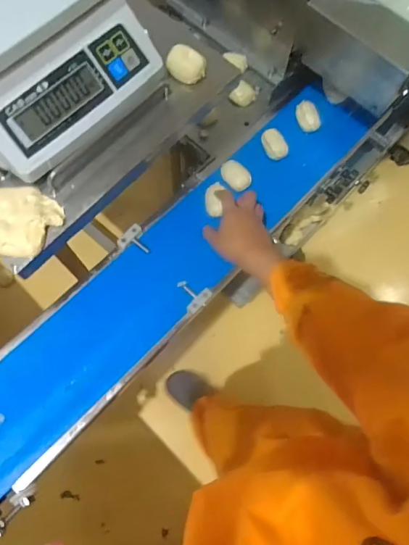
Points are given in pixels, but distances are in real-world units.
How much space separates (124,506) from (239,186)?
3.487ft

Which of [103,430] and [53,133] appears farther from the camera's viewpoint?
[103,430]

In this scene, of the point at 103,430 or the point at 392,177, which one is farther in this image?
the point at 392,177

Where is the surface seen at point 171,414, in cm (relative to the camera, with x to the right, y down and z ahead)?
(-10.8, 46.7, 136.8)

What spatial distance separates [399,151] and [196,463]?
4.832 ft

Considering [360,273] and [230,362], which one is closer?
[230,362]

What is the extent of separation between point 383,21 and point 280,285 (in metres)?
0.518

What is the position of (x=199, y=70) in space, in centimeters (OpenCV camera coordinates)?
(-0.8, -29.0, 60.0)

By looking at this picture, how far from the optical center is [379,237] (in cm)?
181.5

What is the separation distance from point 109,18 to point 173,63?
0.108m

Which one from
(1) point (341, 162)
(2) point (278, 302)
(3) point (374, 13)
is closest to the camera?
(2) point (278, 302)

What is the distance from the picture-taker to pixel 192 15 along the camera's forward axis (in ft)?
3.158

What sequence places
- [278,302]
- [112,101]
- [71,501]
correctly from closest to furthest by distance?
[278,302] < [112,101] < [71,501]

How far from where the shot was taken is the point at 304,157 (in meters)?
0.811

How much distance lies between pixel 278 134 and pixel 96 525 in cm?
121.3

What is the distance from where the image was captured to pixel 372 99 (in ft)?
2.370

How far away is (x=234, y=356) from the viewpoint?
1433 millimetres

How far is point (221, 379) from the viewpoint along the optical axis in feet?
4.696

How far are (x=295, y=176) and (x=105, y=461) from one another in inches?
41.54

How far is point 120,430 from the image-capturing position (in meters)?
1.350

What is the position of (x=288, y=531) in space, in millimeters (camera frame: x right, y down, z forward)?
(48, 148, 239)

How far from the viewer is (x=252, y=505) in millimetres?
263

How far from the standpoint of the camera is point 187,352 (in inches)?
57.01
